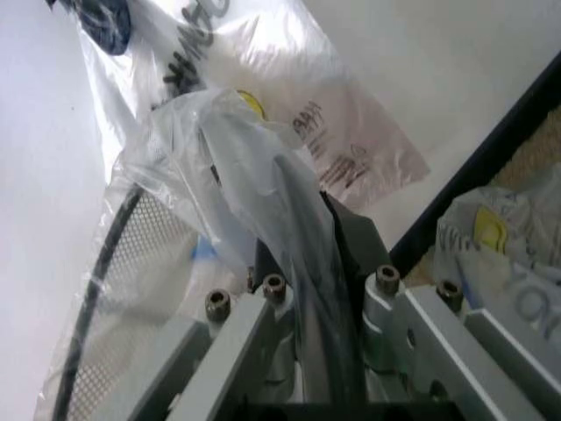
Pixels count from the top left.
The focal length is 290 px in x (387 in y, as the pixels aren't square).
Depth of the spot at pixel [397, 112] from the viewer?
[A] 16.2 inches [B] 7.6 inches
[A]
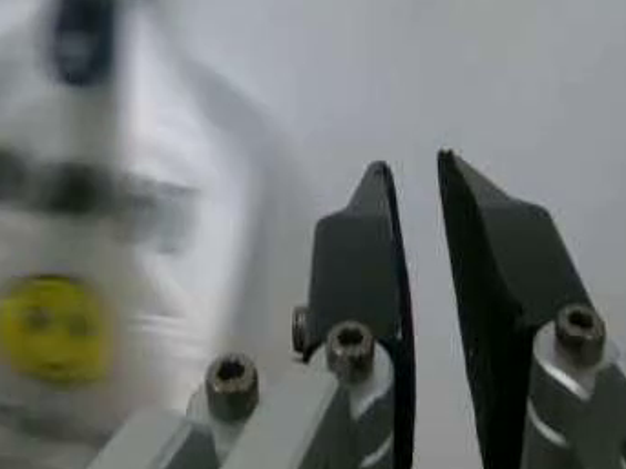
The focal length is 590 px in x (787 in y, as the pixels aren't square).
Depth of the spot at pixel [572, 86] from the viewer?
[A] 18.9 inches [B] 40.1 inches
[A]
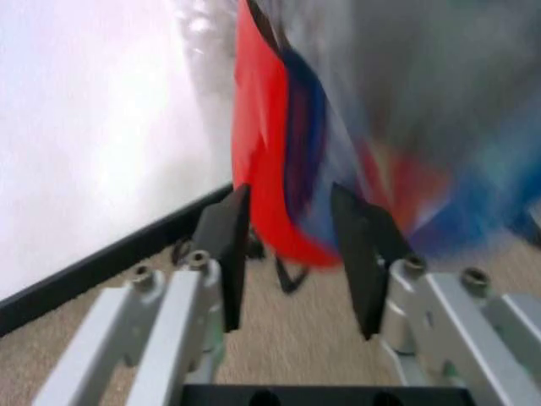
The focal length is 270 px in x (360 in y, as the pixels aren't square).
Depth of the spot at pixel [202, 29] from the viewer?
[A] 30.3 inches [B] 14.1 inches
[B]
